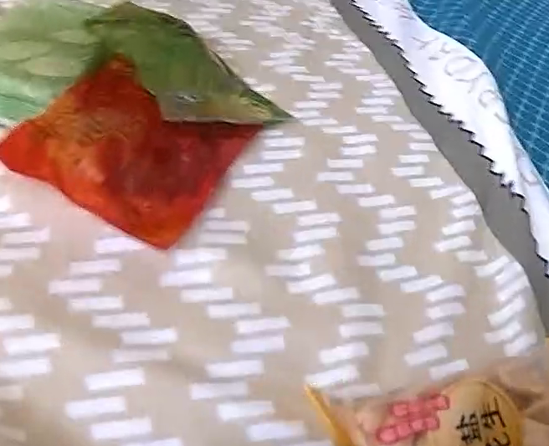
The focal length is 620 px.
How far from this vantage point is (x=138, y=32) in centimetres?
23.8

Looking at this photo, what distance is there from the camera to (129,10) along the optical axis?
0.813ft

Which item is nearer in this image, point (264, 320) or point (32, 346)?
point (32, 346)

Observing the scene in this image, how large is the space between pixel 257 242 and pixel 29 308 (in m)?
0.077

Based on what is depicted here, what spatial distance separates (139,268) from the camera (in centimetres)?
18.8

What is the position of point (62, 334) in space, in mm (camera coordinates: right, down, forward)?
(-61, 28, 167)

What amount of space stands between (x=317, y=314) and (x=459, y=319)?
0.050 metres

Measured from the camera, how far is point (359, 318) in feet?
0.631

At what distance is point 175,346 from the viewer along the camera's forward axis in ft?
0.563

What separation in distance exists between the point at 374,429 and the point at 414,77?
21.1cm

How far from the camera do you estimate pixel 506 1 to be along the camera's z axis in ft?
1.442

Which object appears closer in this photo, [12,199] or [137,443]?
[137,443]

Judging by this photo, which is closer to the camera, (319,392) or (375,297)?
(319,392)

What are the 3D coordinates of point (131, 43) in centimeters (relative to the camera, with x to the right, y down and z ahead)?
(-5.8, -7.1, 23.4)

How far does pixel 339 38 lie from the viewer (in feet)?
1.064

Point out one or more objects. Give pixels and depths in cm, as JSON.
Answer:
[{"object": "quilt", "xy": [5, 340], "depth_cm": 16.1}, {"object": "red packet", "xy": [123, 165], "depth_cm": 20.3}, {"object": "green packet", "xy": [39, 63], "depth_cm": 22.1}]

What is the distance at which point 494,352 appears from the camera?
0.637 feet

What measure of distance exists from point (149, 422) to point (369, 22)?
27.0 centimetres
